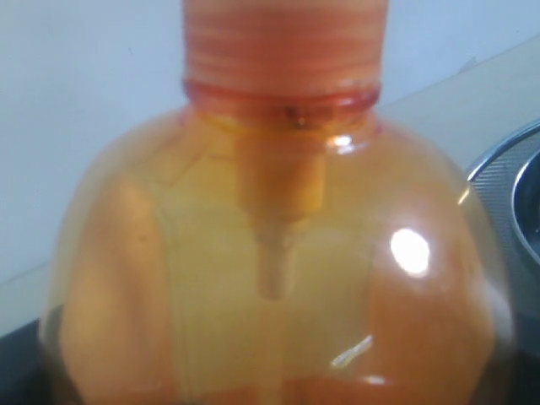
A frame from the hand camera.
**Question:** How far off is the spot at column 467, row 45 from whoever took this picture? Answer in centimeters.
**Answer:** 41.7cm

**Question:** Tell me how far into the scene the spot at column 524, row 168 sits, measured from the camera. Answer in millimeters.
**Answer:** 203mm

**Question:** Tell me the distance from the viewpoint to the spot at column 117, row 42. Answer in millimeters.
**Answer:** 361mm

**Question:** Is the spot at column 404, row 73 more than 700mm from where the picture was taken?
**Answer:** no

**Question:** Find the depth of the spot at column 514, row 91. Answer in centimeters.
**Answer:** 38.0cm

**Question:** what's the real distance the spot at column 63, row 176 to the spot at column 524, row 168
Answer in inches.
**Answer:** 15.9in

